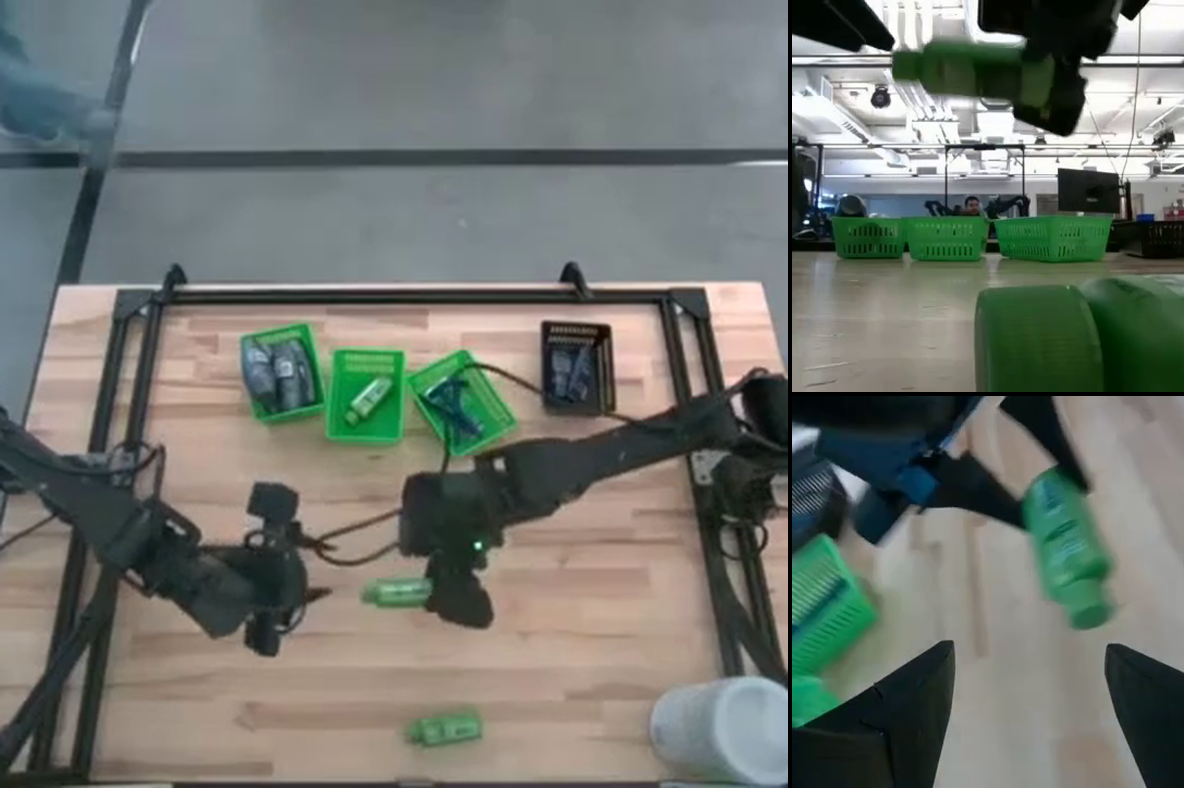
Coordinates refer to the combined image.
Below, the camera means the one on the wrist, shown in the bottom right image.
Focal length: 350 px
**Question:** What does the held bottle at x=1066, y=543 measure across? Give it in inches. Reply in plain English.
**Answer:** The held bottle at x=1066, y=543 measures 1.4in across.

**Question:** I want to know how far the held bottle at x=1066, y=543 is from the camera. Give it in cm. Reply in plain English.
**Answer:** The depth of the held bottle at x=1066, y=543 is 17.2cm.

